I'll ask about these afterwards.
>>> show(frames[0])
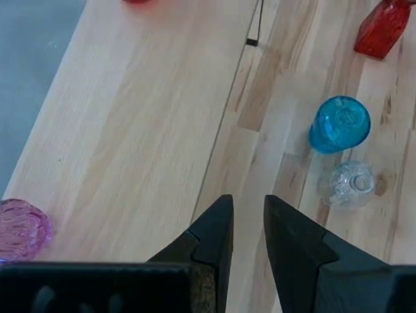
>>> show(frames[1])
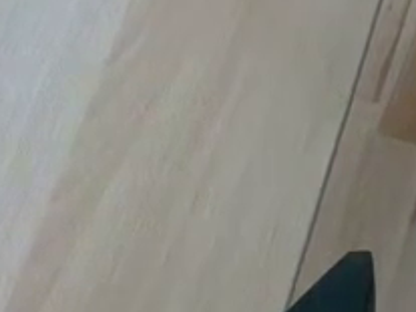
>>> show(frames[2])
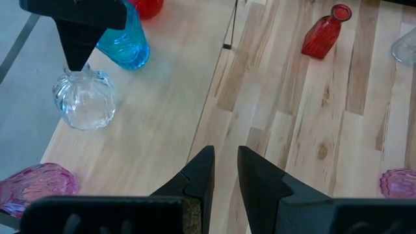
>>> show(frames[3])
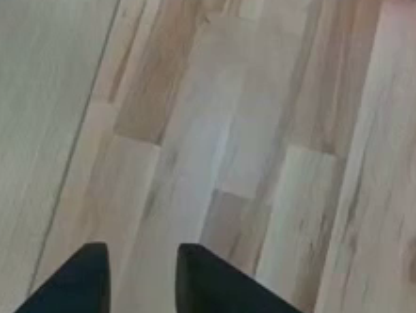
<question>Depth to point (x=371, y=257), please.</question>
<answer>From the lens, point (x=371, y=257) is about 0.455m away.</answer>
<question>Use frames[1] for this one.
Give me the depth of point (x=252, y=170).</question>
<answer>From the lens, point (x=252, y=170) is about 0.302m away.</answer>
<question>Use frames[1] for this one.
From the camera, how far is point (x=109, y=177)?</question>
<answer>The distance between the lens and point (x=109, y=177) is 0.318m.</answer>
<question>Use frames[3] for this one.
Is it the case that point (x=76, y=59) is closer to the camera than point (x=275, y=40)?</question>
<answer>yes</answer>
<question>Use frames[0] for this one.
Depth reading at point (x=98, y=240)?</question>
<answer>Point (x=98, y=240) appears at a camera distance of 0.283m.</answer>
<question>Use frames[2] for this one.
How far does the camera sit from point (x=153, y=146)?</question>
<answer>From where the picture was taken, point (x=153, y=146) is about 0.290m away.</answer>
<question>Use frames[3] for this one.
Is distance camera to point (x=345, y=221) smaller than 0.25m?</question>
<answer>no</answer>
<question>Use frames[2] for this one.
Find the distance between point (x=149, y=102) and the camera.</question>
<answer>From where the picture was taken, point (x=149, y=102) is about 0.306m away.</answer>
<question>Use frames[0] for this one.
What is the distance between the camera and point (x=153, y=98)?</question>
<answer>Point (x=153, y=98) appears at a camera distance of 0.309m.</answer>
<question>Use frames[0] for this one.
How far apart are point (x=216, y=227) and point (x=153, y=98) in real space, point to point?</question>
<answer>The 3D distance between point (x=216, y=227) and point (x=153, y=98) comes to 0.255m.</answer>
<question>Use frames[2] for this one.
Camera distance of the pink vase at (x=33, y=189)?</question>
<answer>Looking through the camera, the pink vase at (x=33, y=189) is about 0.223m away.</answer>
